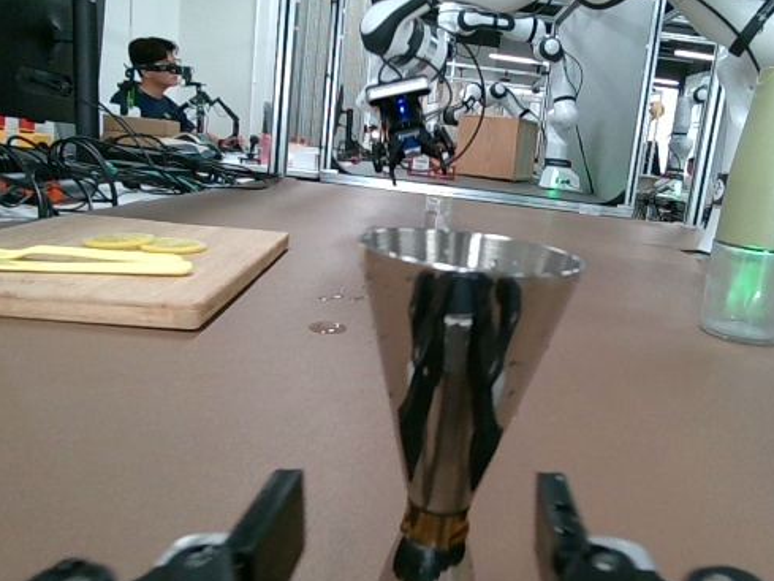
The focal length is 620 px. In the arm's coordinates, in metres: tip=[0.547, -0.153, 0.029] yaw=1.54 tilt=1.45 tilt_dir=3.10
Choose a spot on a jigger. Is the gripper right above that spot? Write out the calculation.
Jigger: pixel (461, 339)
Spot straight below the gripper: (419, 497)
Gap right in the image: about 0.005 m
Gap up in the image: about -0.037 m (measured in the arm's xy plane; from this camera angle, the point appears above the landing spot)
Image right, in the arm's axes = (cos(yaw), sin(yaw)) = (cos(1.54), sin(1.54)) = (0.031, 1.000)
Image up, in the arm's axes = (-sin(yaw), cos(yaw)) = (-1.000, 0.031)
Move = gap right * image right + gap up * image up = 0.005 * (0.031, 1.000) + (-0.037) * (-1.000, 0.031) = (0.037, 0.004) m
Target = tip + move = (0.547, -0.153) + (0.037, 0.004) = (0.584, -0.149) m
Length of the move = sqrt(0.037^2 + 0.004^2) = 0.037 m
Lined up (within 0.02 m)? 0.037 >= 0.02, so no
